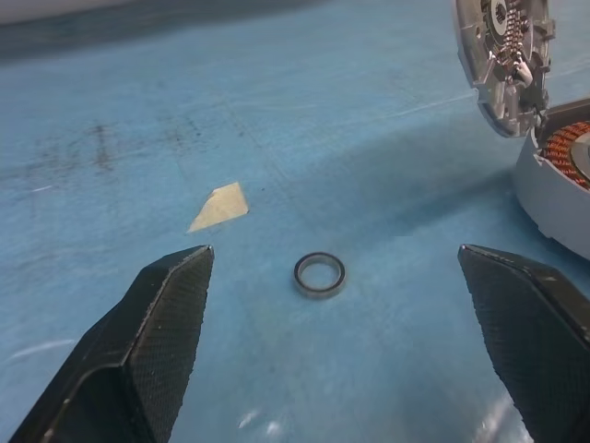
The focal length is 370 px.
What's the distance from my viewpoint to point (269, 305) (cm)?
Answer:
Approximately 13.9 cm.
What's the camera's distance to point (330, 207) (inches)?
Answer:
Approximately 7.0 in.
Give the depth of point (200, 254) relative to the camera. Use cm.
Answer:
Approximately 9.4 cm.
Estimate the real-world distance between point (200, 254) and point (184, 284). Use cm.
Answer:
Approximately 1.2 cm.
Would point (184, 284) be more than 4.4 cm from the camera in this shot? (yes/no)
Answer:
Yes.
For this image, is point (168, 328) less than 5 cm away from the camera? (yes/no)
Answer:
No.
